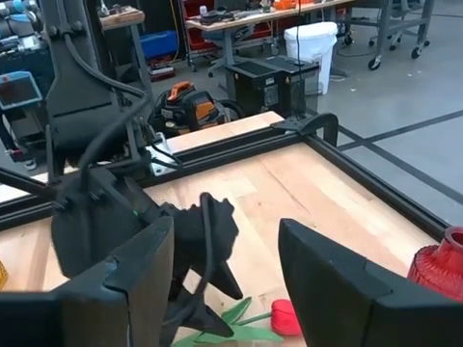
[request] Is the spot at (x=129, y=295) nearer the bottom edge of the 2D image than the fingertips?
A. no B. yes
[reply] B. yes
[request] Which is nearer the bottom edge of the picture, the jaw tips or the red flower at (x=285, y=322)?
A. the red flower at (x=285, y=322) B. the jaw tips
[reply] A. the red flower at (x=285, y=322)
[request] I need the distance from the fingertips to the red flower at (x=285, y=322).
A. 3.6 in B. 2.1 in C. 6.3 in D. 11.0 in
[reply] D. 11.0 in
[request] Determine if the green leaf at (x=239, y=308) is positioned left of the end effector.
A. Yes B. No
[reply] B. No
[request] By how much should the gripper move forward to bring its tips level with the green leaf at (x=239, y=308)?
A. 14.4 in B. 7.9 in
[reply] B. 7.9 in
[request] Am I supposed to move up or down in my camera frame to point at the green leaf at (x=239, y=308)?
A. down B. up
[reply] A. down
